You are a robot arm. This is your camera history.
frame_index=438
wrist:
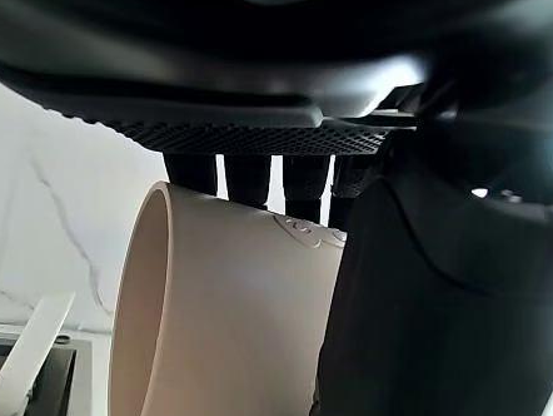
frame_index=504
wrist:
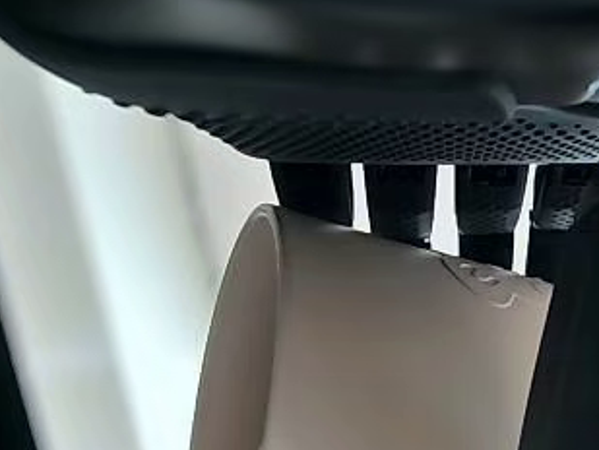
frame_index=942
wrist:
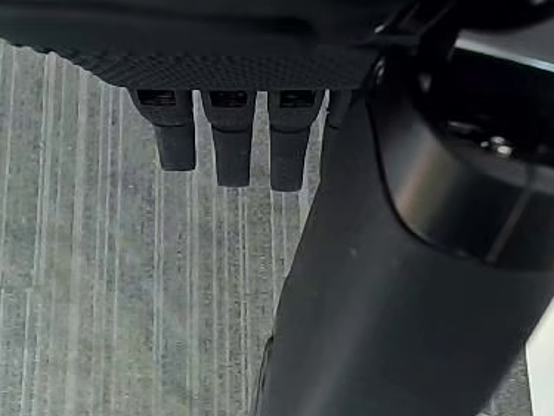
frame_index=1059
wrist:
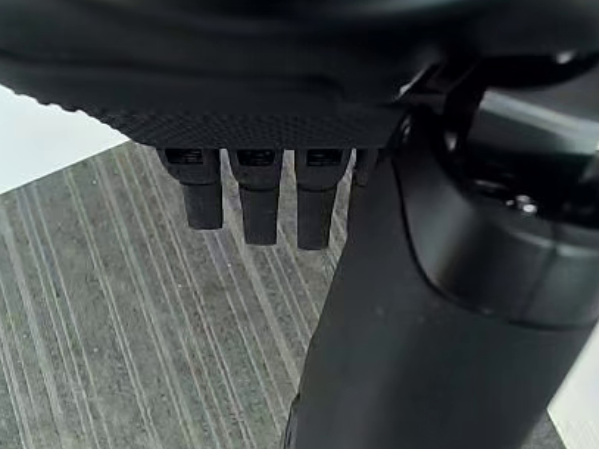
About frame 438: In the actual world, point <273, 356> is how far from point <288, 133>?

5.8 cm

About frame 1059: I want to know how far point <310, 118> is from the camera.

6.9 cm

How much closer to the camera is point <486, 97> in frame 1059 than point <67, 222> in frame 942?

52.2 cm

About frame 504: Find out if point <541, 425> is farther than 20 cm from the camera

No

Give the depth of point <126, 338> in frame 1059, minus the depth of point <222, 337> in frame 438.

47.3 cm

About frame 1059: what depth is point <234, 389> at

54.9 cm

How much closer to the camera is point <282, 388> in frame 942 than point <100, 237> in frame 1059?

50.9 cm

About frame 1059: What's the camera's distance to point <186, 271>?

58.2 cm

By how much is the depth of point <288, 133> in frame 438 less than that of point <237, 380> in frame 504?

6.7 cm

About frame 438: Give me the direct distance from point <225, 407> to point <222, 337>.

1.9 cm

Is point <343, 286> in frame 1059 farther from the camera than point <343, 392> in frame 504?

No

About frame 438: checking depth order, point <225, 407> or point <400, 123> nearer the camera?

Point <400, 123>

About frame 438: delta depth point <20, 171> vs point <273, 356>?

55.0 cm

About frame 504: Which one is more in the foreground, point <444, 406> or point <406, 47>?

Point <406, 47>

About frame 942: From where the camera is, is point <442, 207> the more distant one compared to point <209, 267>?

No

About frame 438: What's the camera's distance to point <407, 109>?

6.4 cm

